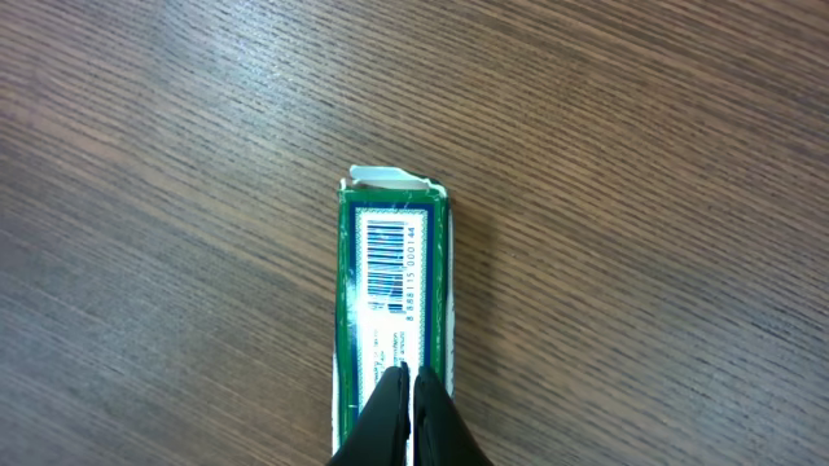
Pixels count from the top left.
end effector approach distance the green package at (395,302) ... 0.02 metres
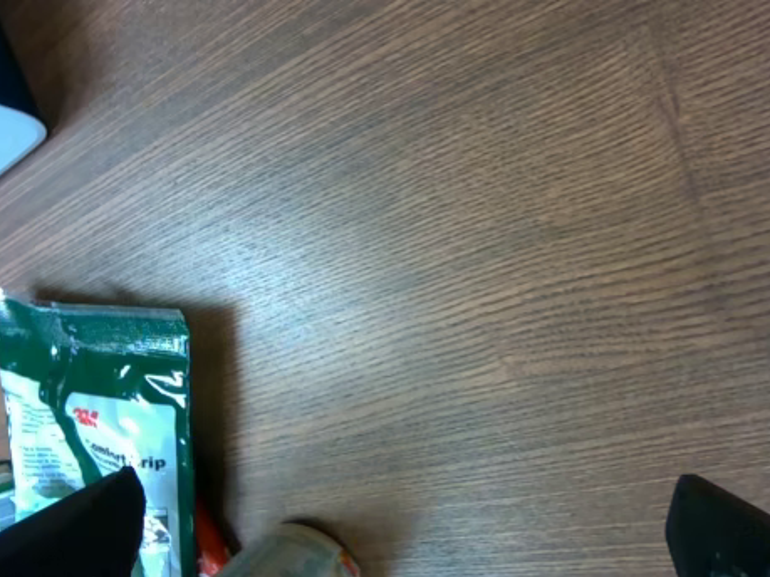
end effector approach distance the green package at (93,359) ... 0.14 metres
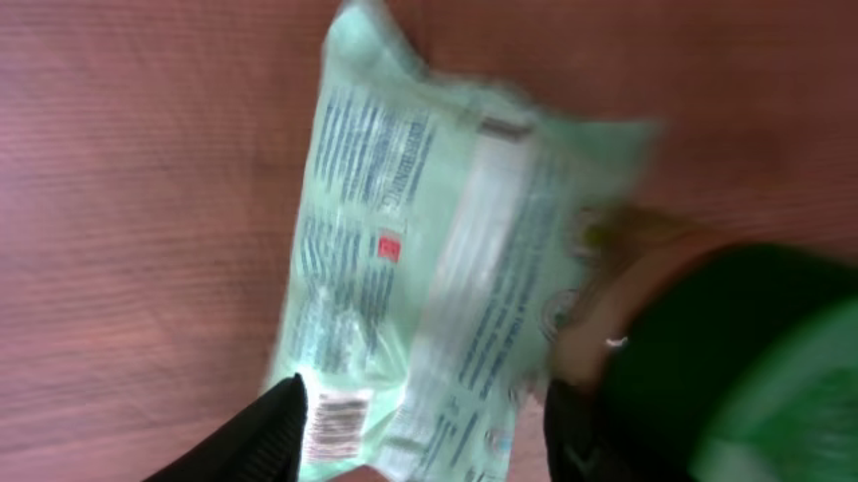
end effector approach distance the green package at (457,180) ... 0.05 metres
